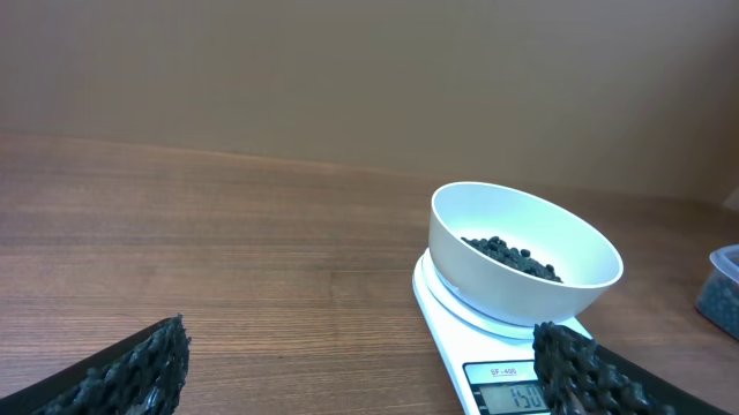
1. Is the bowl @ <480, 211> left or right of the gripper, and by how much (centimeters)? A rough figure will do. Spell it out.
twelve centimetres right
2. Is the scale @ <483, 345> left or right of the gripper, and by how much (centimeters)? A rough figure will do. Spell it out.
nine centimetres right
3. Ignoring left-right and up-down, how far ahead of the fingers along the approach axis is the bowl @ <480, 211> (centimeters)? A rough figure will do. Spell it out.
twenty-nine centimetres
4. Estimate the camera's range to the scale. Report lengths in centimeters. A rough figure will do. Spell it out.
thirty centimetres
